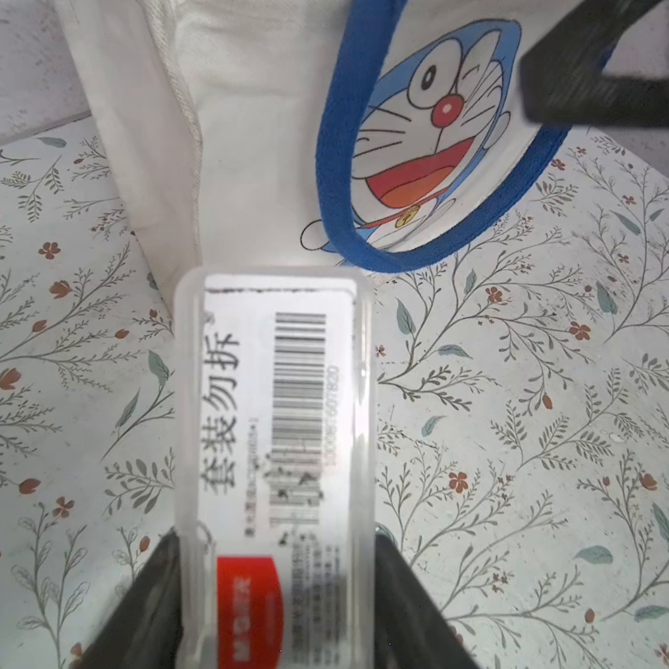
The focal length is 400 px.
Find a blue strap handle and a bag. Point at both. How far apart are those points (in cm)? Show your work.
Blue strap handle: pixel (380, 4), depth ~ 12.0 cm
Bag: pixel (315, 129), depth ~ 16.9 cm
Gap across the image ~ 2.0 cm
Depth gap = 16.9 - 12.0 = 4.9 cm
Straight-line distance = sqrt(gap across the image**2 + depth gap**2) = sqrt(2.0**2 + 4.9**2) = 5.3 cm
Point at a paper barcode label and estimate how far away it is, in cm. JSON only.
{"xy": [275, 423], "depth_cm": 7.2}
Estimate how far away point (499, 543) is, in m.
0.260
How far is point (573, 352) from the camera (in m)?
0.331
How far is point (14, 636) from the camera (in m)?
0.219
